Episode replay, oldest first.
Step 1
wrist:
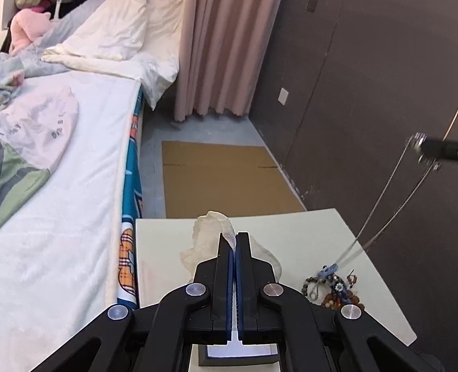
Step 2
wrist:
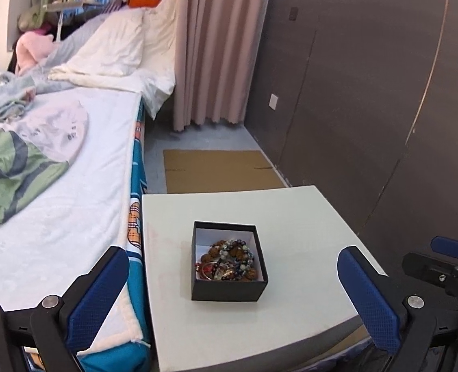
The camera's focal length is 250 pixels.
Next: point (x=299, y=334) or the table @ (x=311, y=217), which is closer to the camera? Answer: Point (x=299, y=334).
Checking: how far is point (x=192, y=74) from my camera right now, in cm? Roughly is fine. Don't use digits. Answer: One hundred sixty-one centimetres.
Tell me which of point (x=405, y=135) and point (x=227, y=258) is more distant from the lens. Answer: Point (x=405, y=135).
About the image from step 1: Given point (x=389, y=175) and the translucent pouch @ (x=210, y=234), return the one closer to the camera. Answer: The translucent pouch @ (x=210, y=234).
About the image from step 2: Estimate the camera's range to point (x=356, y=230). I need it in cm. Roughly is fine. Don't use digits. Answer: Ninety-four centimetres.
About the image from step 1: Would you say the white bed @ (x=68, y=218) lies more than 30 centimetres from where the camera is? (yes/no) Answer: Yes.
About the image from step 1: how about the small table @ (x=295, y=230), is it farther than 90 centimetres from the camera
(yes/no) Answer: No.
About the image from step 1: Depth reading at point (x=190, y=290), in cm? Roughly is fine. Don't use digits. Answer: Eight centimetres.
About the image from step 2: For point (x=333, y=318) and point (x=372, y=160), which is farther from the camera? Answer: Point (x=372, y=160).
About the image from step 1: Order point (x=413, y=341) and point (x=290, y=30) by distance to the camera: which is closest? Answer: Point (x=413, y=341).
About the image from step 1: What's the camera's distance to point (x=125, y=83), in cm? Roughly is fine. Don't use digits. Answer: Ninety-three centimetres.
